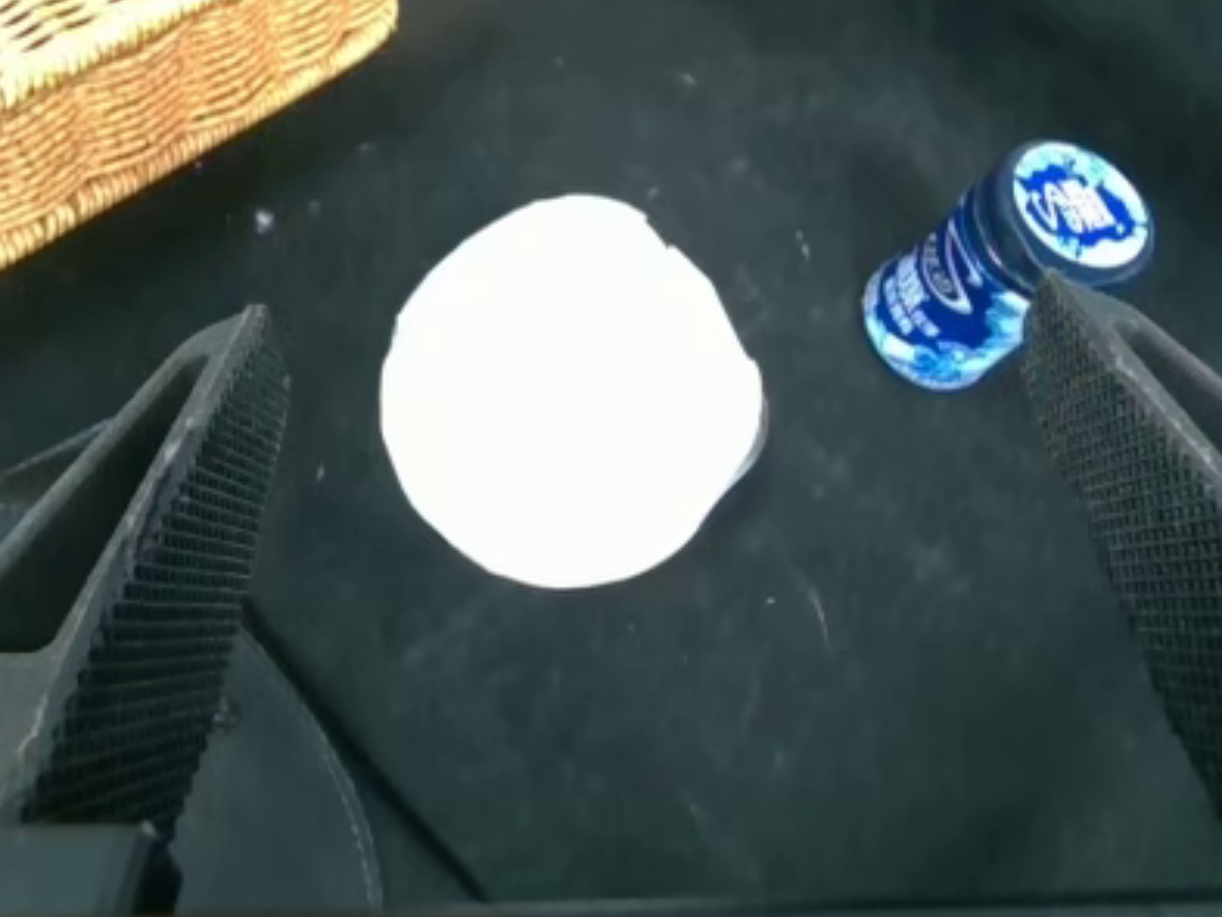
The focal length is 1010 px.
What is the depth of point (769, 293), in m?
0.330
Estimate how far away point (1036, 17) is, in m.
0.419
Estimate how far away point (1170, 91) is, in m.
0.423
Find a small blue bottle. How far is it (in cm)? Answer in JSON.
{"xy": [1058, 212], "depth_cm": 26.9}
